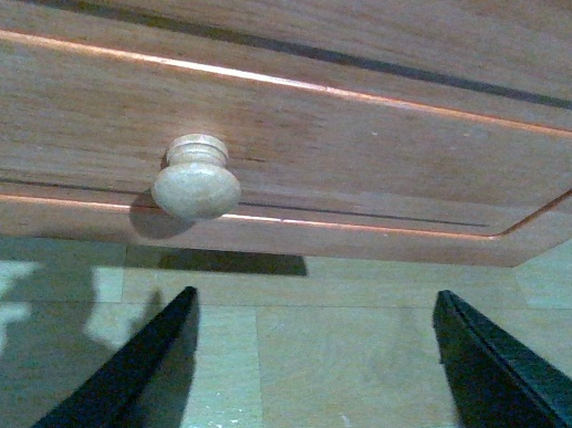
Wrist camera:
Prompt: Tell me the gap between the fingertips and the knob seen at (x=196, y=176). A rough figure will do.
Response: 2 inches

